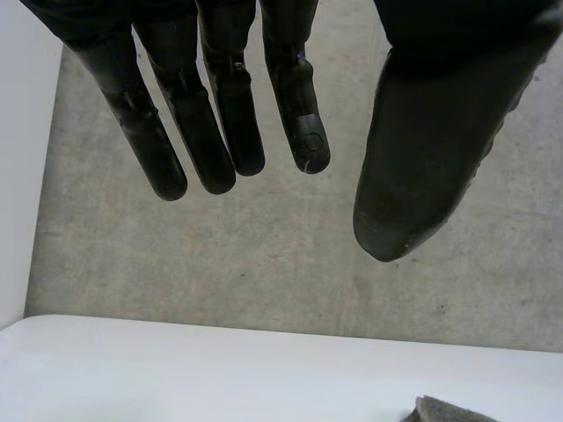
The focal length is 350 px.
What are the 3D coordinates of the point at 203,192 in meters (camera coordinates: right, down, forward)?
(-0.143, -0.038, 0.629)

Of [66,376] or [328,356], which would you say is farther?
[328,356]

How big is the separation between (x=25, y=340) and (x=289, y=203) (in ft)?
1.50

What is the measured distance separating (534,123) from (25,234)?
1005 mm

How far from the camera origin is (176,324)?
0.62 metres

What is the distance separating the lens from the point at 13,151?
1.634ft

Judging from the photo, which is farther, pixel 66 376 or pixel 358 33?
pixel 358 33

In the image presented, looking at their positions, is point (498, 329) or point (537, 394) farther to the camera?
point (498, 329)

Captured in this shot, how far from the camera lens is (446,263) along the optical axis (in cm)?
71.5

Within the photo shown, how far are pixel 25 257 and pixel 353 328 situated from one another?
59.1 centimetres

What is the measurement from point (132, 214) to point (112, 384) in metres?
0.30

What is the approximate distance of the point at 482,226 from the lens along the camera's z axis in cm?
72.8

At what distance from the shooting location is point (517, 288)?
746mm

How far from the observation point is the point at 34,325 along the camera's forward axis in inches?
20.89

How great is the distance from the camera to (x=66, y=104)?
0.59m

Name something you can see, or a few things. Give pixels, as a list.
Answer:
- towel (444, 410)

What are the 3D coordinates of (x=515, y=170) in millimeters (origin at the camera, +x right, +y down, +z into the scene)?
(502, -93, 738)

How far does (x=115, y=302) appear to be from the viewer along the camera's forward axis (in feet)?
1.99
